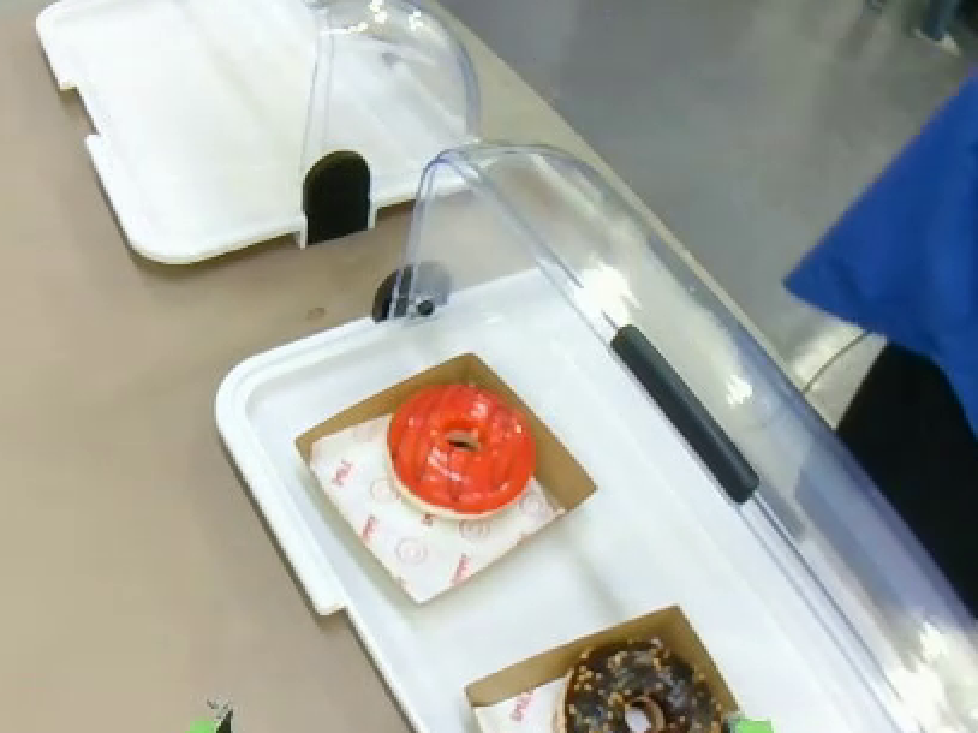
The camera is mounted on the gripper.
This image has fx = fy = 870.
Using pixel coordinates with the origin at the top-left corner, does the chocolate donut near (637, 719) have a larger x value than the red donut near (462, 445)? Answer: Yes.
Which is horizontally closer to the left edge of the image, the red donut near (462, 445) or the chocolate donut near (637, 719)? Answer: The red donut.
Sorting by position in the frame with the highest in the image listed first, which of the chocolate donut near (637, 719) or the red donut near (462, 445) comes first? Answer: The red donut.
